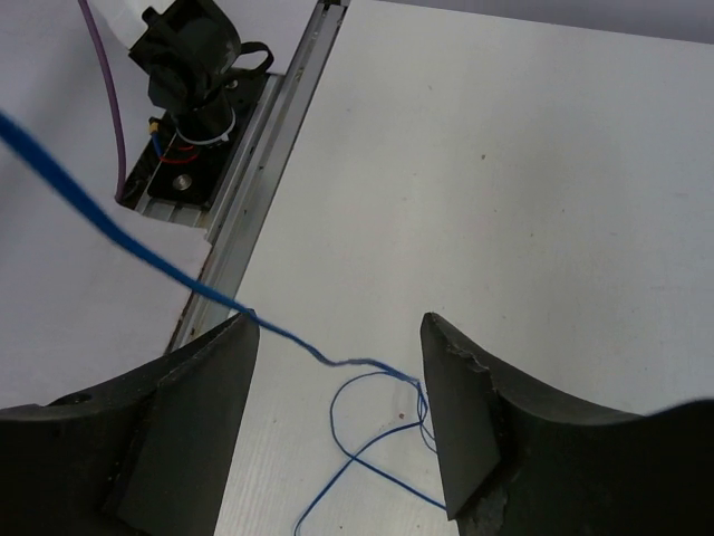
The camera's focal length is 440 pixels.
Q: Could you figure out which of pixel (326,405) and pixel (36,245) is farther away? Format: JSON
A: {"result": "pixel (36,245)"}
Q: Taking depth into account, what's the distance between pixel (358,419) and pixel (180,55) in mm? Format: JSON
A: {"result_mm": 337}
Q: Distance of pixel (36,245) relative to pixel (19,333) in mm? Format: JSON
A: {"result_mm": 95}
